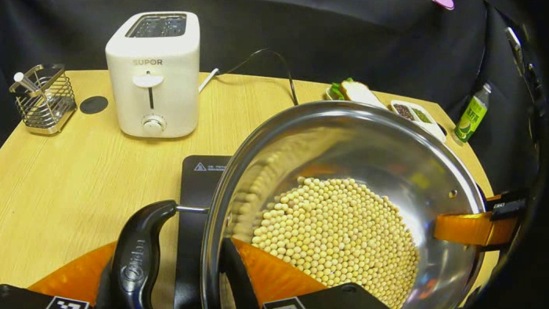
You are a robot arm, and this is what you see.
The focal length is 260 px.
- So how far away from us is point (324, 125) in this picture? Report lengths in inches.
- Approximately 7.9 in
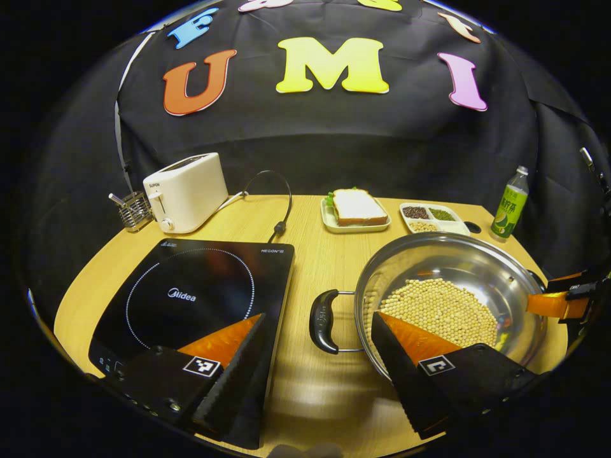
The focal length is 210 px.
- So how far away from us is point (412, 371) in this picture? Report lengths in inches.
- Approximately 2.4 in
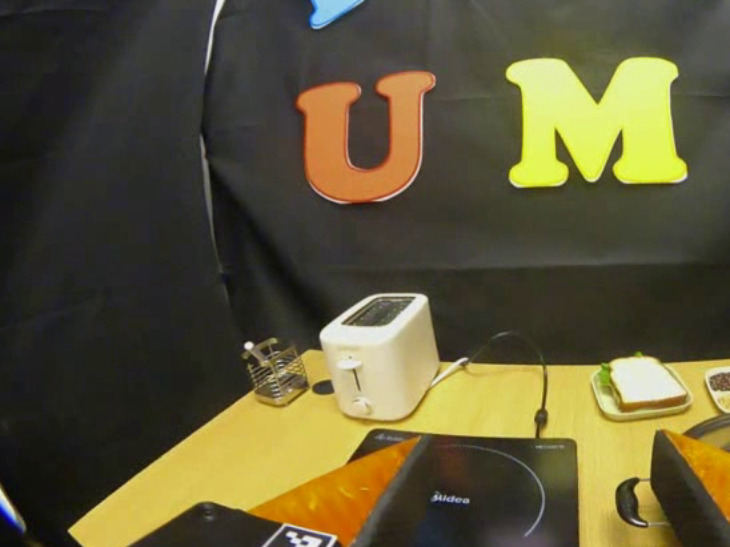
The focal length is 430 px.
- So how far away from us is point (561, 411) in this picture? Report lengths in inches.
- Approximately 21.1 in
